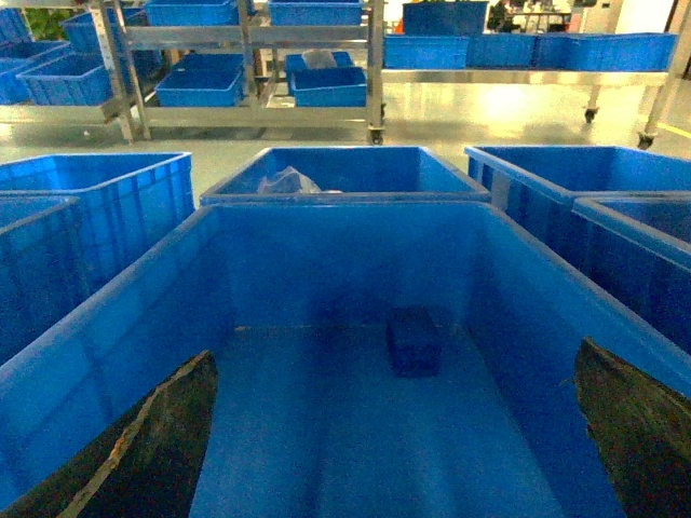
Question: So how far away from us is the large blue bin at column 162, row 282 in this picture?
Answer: 0.341m or so.

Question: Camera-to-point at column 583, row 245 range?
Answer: Looks like 0.485m.

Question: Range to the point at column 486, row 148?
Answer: The point at column 486, row 148 sits about 0.929m away.

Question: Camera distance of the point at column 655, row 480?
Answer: 0.076m or so.

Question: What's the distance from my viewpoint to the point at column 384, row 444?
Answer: Close to 0.374m.

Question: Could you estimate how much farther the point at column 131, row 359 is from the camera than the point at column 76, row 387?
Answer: Around 0.057m deeper.

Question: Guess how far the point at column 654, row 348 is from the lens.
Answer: 0.217m from the camera.

